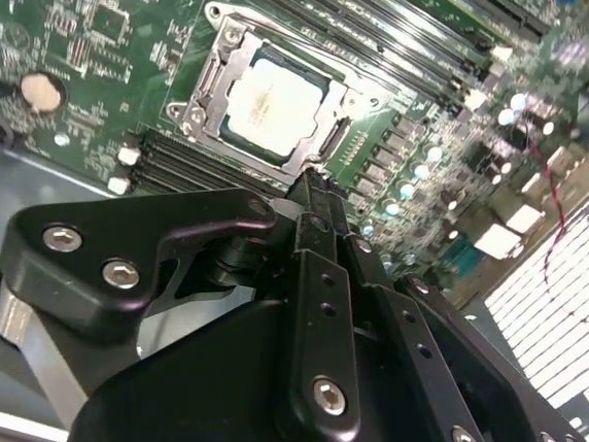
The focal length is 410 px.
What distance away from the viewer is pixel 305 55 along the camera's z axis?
20.7cm

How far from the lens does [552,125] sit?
0.220 metres

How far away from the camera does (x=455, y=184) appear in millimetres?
249

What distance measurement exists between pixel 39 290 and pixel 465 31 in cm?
20.5

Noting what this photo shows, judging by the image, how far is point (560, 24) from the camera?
20.3cm

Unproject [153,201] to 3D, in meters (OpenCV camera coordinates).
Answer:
(-0.031, -0.004, 0.091)

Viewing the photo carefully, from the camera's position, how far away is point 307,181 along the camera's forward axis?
15.2 cm

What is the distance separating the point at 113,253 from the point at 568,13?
9.32 inches

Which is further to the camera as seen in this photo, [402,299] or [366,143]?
[366,143]

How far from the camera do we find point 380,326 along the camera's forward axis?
3.65 inches

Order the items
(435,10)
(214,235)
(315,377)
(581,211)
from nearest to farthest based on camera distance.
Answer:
(315,377), (214,235), (435,10), (581,211)

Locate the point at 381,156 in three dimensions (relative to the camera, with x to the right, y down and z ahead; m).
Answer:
(0.049, -0.037, 0.232)

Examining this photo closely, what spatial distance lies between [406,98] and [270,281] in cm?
15.5

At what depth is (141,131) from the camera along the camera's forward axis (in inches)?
9.00

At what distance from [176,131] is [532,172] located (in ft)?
0.668

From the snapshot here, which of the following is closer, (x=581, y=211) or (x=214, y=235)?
(x=214, y=235)

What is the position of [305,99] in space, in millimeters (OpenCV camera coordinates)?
(6, -64, 213)

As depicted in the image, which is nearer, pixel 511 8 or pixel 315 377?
pixel 315 377

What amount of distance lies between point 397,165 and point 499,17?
0.291ft

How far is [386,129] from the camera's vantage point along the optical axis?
230 mm

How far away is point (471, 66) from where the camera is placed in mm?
208

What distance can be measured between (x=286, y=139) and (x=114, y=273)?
167 mm

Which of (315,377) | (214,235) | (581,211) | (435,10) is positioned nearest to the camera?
(315,377)
